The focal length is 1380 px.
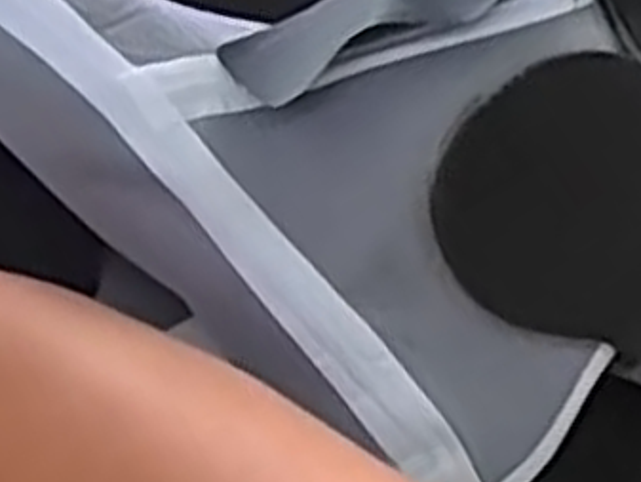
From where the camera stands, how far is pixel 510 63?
44.9 centimetres

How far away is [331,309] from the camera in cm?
44.1

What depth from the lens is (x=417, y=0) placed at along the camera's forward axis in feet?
1.496

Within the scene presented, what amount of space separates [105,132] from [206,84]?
0.121 feet

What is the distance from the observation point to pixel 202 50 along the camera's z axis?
1.512 feet

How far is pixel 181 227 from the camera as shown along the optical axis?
443 millimetres

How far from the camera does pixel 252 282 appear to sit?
441 mm

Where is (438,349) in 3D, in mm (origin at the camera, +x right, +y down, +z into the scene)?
(38, 35, 445)

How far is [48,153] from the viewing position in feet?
1.482

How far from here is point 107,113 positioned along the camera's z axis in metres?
0.436

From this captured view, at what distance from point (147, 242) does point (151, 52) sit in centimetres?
6.1

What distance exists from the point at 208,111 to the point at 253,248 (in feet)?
0.156

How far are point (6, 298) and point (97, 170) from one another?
61 millimetres

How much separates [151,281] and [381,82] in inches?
3.94

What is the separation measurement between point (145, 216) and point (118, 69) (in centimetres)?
4.7

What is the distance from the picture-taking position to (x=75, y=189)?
0.454m

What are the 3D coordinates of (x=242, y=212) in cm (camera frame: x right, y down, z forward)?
(-2.5, -0.9, 44.1)

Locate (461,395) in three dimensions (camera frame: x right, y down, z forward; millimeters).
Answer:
(45, 50, 442)
